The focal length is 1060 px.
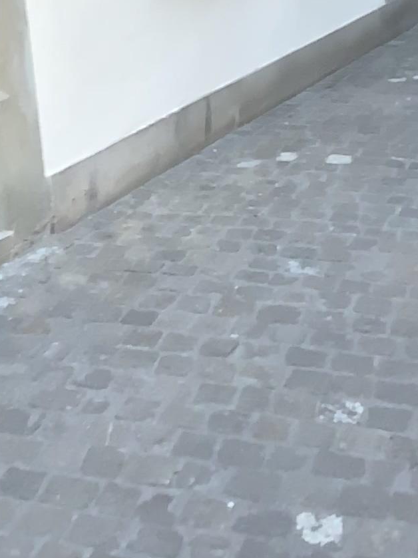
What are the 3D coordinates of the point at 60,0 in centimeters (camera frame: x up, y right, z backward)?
(91, -48, -336)

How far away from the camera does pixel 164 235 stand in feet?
11.4

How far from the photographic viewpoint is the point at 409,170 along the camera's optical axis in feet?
13.2

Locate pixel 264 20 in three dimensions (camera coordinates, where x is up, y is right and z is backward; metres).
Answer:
(1.18, 0.26, -4.77)

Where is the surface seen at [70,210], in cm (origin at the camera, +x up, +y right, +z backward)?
(23, -47, -358)

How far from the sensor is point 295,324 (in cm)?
286

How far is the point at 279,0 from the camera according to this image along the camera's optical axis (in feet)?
16.0

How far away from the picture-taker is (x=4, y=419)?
2442mm

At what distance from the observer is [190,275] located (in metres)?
3.17

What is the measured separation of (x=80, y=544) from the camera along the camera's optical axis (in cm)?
203

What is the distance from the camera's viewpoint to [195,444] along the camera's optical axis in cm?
233

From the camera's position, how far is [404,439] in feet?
7.72
